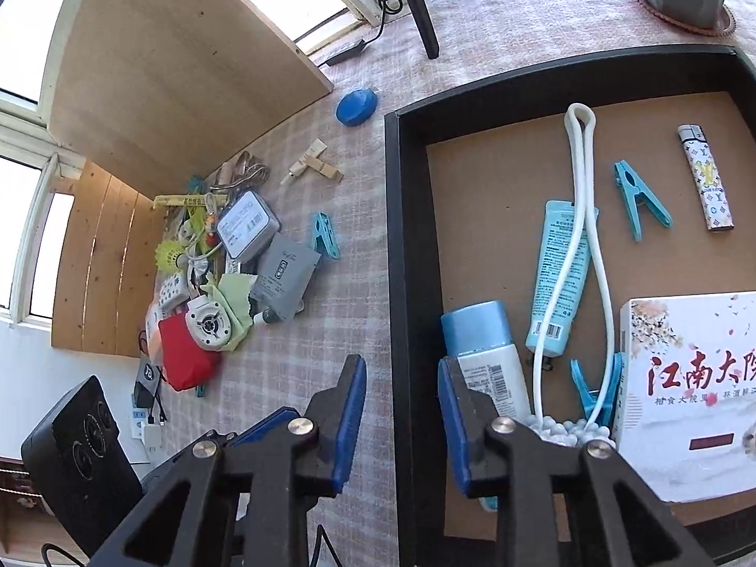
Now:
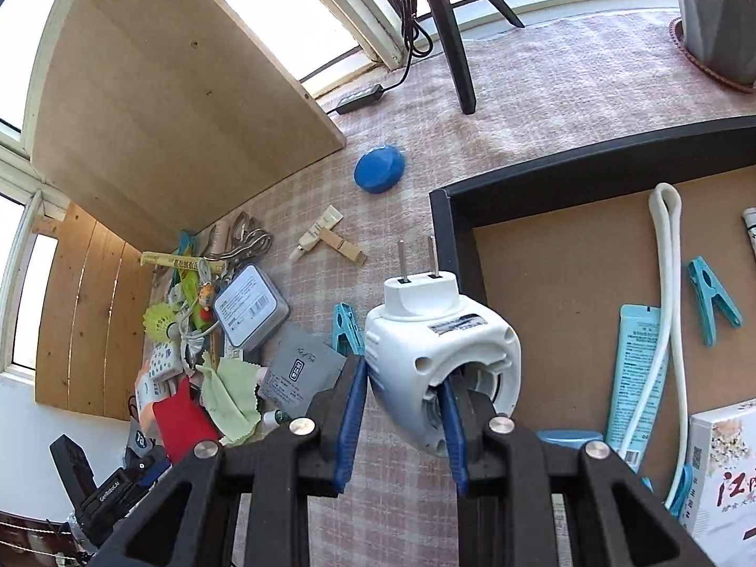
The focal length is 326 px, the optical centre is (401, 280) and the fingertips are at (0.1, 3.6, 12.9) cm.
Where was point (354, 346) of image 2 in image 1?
[328, 246]
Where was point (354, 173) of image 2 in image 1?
[336, 111]
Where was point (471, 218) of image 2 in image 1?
[423, 136]
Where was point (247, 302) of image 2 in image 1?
[245, 220]
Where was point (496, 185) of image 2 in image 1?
[437, 107]
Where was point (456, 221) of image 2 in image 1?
[403, 136]
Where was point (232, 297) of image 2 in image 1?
[232, 218]
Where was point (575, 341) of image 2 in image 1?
[505, 230]
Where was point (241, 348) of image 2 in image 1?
[238, 260]
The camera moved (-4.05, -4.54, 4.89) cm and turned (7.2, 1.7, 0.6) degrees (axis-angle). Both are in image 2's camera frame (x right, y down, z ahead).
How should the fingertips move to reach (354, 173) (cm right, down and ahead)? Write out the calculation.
In image 1: (336, 111)
Lens distortion: too large to triangulate
Estimated depth ≈ 30.1 cm
Right of the camera ≈ -4.5 cm
Down from the camera ≈ -10.3 cm
From the fingertips = (right, down, depth) - fingertips = (-4.5, -10.3, 30.1) - (0.1, 3.6, 12.9) = (-4.6, -13.9, 17.2) cm
Between the fingers? no
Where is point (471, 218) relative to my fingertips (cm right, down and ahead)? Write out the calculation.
In image 1: (423, 136)
Lens distortion: small
With the camera's turn undone = (423, 136) rotated by (-7.2, -1.7, -0.6) degrees = (411, 183)
Disparity in x = 411 - 471 = -60 px
Pixels from centre = 411 - 401 = 10 px
Depth = (focal length * move right - pixels from centre * move ahead) / disparity = (326 * (-4.05) - 10 * 4.89) / (-60) = (-1320.3 - 48.9) / (-60) = -1369.2 / (-60) = 22.8 cm
Right of the camera ≈ 5.1 cm
Down from the camera ≈ -4.5 cm
From the fingertips = (right, down, depth) - fingertips = (5.1, -4.5, 22.8) - (0.1, 3.6, 12.9) = (5.0, -8.1, 9.9) cm
Between the fingers? no
